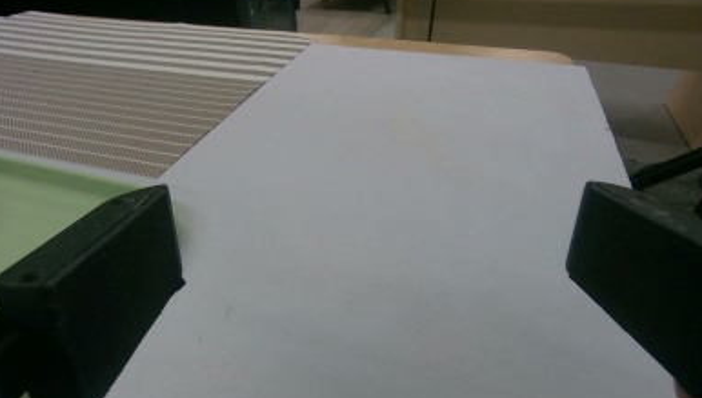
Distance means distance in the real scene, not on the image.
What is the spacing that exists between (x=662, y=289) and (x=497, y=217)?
0.479 ft

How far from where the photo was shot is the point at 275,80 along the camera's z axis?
35.7 cm

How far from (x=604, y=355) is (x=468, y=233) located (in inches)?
3.00

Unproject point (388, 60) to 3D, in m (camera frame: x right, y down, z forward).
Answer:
(0.037, -0.137, 0.393)

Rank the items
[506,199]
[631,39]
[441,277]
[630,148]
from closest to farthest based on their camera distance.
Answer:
[441,277] < [506,199] < [631,39] < [630,148]

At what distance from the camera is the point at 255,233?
20.4 cm

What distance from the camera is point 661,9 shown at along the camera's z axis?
1.247 m

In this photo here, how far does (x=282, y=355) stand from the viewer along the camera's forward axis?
0.494 feet

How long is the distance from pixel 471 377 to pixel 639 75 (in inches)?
102.96

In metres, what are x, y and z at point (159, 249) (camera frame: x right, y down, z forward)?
(-0.041, 0.011, 0.083)

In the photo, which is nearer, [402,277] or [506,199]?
[402,277]

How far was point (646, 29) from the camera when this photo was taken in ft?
4.215

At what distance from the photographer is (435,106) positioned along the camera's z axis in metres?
0.313

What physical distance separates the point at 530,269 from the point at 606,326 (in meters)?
0.036

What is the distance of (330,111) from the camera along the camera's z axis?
0.309 m

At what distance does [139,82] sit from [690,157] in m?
1.487

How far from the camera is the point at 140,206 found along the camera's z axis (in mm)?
78

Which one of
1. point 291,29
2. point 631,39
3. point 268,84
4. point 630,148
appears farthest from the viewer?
point 291,29

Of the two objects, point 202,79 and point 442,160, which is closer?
point 442,160

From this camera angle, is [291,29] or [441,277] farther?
[291,29]

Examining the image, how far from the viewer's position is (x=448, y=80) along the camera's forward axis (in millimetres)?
350

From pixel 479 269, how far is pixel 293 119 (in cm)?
18.3

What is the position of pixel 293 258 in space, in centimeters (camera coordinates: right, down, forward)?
(-2.8, 2.9, 19.0)
